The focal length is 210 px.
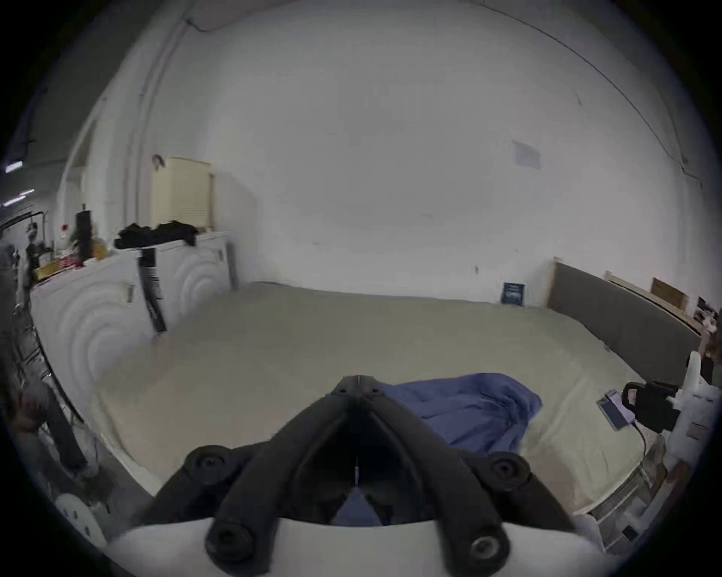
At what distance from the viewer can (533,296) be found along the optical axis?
46.08 inches

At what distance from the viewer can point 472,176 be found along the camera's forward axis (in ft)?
3.341

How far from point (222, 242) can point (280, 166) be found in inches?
23.35

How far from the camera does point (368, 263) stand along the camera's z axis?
124.0cm

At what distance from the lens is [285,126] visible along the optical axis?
103.2 cm

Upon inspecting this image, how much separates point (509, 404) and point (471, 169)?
1.191 m

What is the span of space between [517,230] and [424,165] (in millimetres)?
700

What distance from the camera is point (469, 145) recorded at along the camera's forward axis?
961mm

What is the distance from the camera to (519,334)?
2.480 ft

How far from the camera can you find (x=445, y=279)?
47.88 inches

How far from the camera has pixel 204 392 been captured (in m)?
0.409

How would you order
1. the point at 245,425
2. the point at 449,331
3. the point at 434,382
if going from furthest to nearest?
the point at 449,331 → the point at 434,382 → the point at 245,425

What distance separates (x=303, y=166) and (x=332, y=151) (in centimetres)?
19.3

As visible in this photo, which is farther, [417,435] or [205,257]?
[205,257]

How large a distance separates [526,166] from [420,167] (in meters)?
0.729

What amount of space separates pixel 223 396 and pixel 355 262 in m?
0.987

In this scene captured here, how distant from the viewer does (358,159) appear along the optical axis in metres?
1.072

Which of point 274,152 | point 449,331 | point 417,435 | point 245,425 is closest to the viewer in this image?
point 417,435

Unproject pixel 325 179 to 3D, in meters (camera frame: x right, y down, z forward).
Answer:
(-0.207, -0.638, 1.124)

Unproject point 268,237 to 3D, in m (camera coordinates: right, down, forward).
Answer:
(-0.596, -0.336, 1.264)

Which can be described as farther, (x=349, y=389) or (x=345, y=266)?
(x=345, y=266)

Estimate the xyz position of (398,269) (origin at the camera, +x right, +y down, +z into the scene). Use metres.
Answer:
(0.214, -0.114, 1.233)

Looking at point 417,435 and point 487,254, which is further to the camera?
point 487,254
